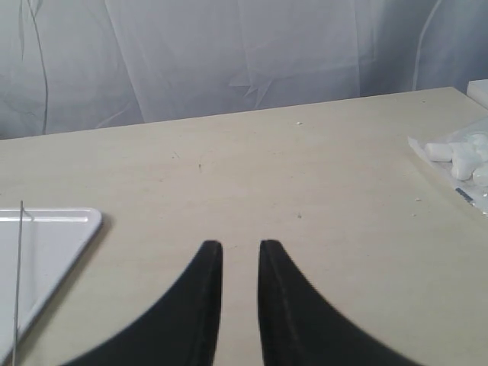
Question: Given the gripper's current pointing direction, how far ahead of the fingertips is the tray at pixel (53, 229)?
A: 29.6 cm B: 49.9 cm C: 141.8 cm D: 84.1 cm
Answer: A

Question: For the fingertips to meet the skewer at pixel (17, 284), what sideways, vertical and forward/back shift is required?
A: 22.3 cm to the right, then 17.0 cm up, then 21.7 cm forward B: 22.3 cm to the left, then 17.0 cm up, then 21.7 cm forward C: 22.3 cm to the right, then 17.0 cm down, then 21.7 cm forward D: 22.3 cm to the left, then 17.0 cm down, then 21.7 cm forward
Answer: D

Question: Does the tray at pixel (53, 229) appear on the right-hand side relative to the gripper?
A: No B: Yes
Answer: A

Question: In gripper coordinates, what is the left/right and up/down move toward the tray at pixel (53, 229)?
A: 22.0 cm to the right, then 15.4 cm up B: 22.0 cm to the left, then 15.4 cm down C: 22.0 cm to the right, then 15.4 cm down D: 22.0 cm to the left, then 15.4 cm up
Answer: B

